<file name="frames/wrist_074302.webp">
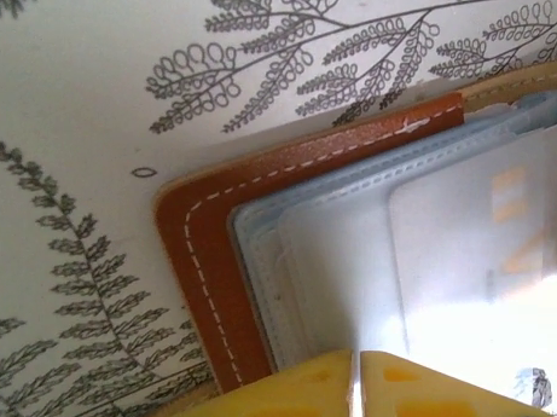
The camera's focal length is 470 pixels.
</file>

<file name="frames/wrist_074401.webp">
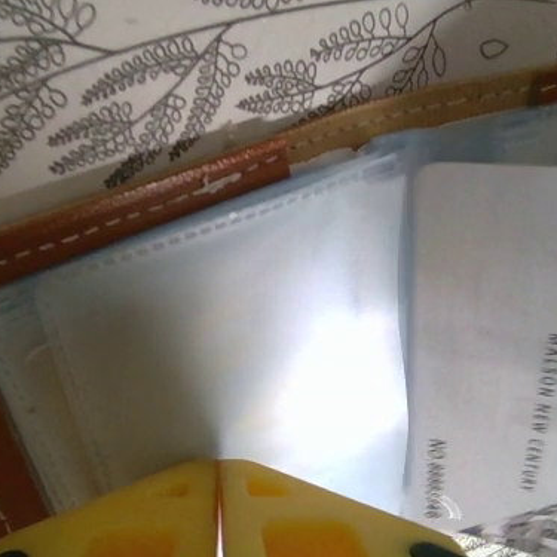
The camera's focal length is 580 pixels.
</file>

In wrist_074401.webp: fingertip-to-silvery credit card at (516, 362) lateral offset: 0.046 meters to the right
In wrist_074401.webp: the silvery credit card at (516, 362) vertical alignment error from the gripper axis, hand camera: 0.020 meters up
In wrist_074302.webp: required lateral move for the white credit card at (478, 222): right
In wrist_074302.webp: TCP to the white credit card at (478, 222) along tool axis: 0.013 meters
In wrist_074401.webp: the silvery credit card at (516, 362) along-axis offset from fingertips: 0.005 meters
